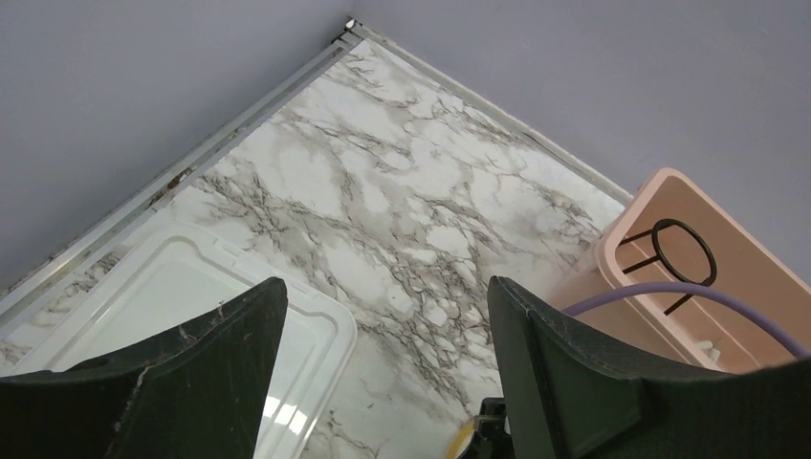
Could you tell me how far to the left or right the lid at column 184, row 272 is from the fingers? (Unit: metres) left: 0.194
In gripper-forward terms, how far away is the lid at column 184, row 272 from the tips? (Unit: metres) 0.132
